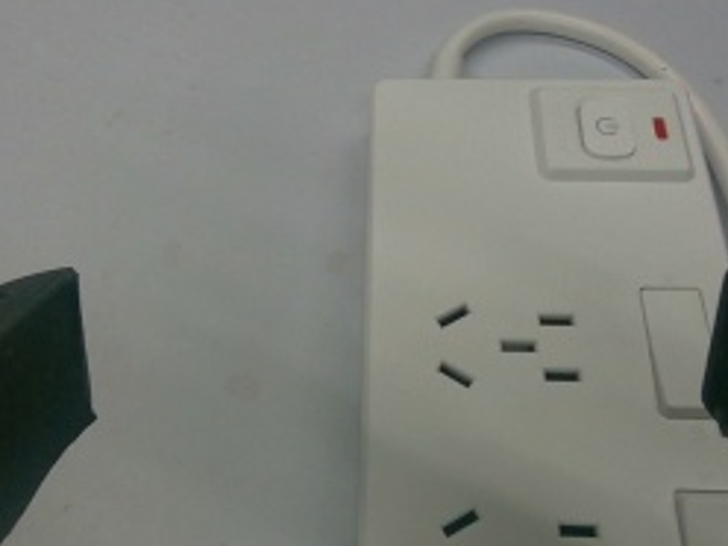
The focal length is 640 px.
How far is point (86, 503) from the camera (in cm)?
15.7
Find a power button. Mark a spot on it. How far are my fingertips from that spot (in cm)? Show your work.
Where the fingertips would meet: at (383, 286), depth ≈ 11.2 cm
Power button: at (609, 142), depth ≈ 16.3 cm
Ahead = object depth − fingertip depth = 16.3 − 11.2 = 5.1 cm
Right of the fingertips ≈ 6.2 cm
Down from the fingertips ≈ -3.4 cm
Total distance = √(ahead² + right² + down²) = √(5.1² + 6.2² + (-3.4)²) = 8.7 cm
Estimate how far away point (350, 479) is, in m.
0.16
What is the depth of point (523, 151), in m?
0.17
